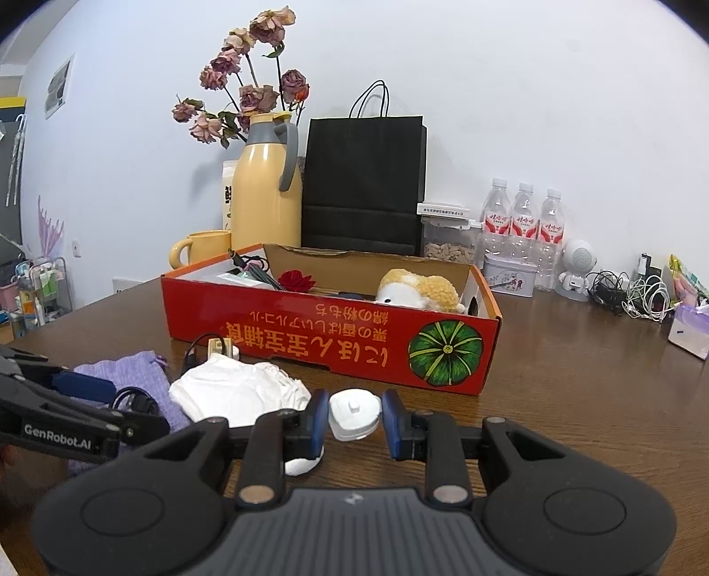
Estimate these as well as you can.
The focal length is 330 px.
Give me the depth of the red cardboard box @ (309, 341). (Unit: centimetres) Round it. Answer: 28
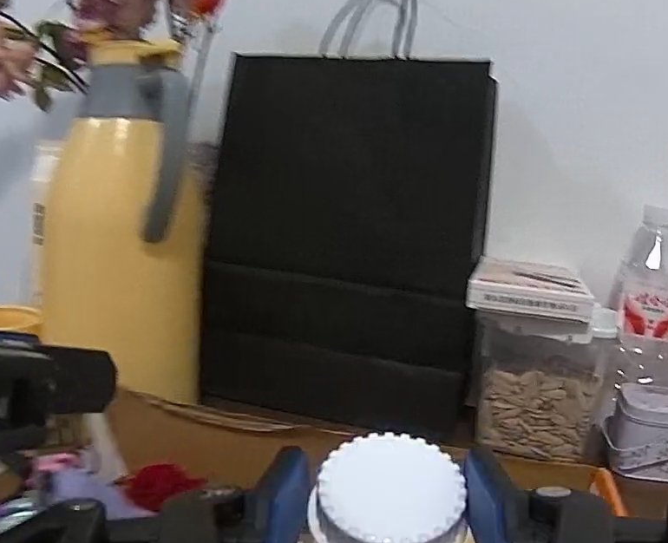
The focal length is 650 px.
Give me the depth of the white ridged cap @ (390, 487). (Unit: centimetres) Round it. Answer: 14
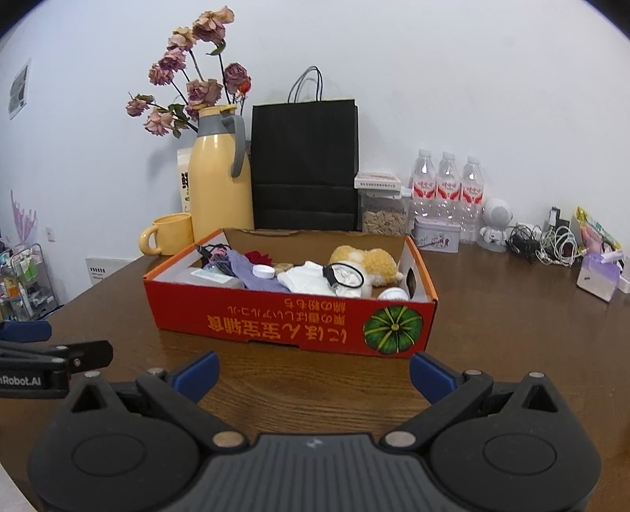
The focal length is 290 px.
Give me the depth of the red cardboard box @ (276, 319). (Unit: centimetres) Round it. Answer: 29
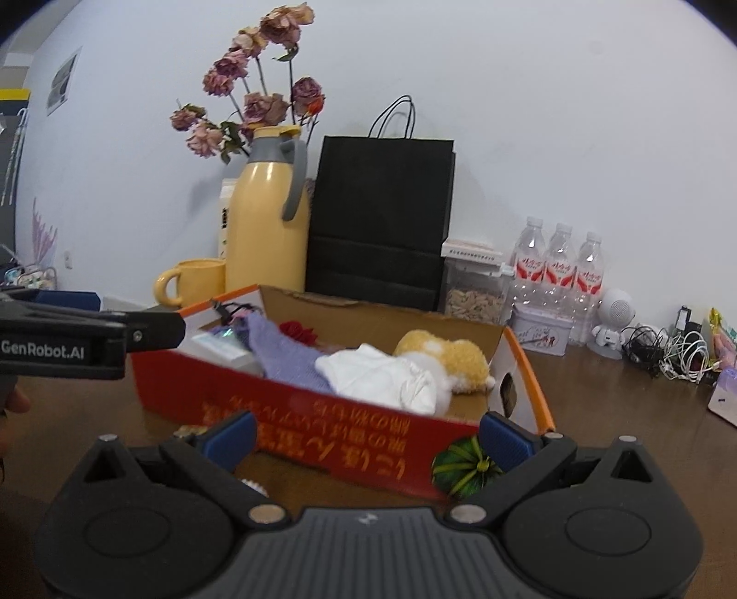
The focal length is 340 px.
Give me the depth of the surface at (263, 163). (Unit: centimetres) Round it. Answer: 47
